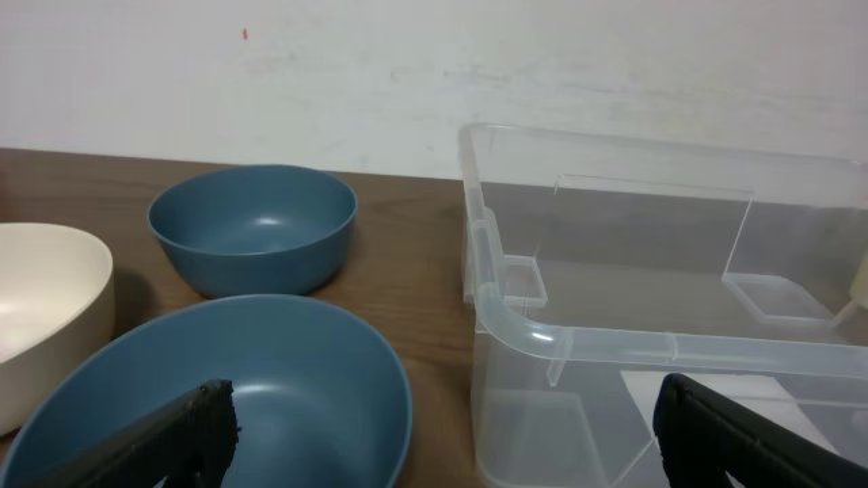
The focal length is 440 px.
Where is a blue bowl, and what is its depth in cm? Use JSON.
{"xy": [251, 224], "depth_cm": 44.1}
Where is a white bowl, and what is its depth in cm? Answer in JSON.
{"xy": [56, 259], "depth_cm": 32.7}
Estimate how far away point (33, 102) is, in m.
0.557
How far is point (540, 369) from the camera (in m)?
0.177
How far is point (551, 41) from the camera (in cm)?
51.5
